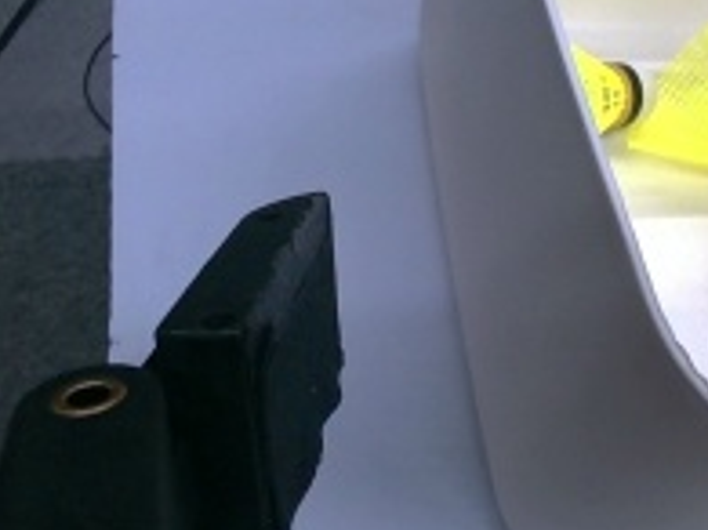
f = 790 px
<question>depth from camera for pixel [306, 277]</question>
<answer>Roughly 3.7 inches from the viewpoint.</answer>
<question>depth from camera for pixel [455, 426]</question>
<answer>Roughly 10.2 inches from the viewpoint.</answer>
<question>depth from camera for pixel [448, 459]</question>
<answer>Roughly 9.9 inches from the viewpoint.</answer>
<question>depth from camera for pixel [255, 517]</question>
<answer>Roughly 3.2 inches from the viewpoint.</answer>
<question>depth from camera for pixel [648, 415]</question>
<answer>Roughly 5.0 inches from the viewpoint.</answer>
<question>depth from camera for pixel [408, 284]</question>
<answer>Roughly 11.2 inches from the viewpoint.</answer>
